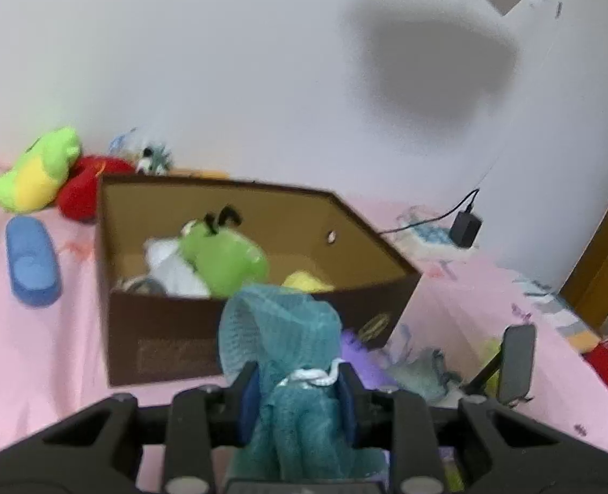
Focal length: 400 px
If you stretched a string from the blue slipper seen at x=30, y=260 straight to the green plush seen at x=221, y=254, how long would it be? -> about 21.8 cm
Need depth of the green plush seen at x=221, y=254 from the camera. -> about 40.9 cm
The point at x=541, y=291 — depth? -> about 105.3 cm
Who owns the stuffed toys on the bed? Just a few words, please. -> Can't tell from the photo.
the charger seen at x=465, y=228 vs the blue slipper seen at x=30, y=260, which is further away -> the charger
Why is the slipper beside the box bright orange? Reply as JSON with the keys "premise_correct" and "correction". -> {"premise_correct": false, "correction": "The slipper beside the box is blue, not orange."}
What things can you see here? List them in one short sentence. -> I can see an open box, several soft toys, a slipper, a black plug-like adapter with a cable, a teal mesh bundle, a pink patterned sheet and a black gripper.
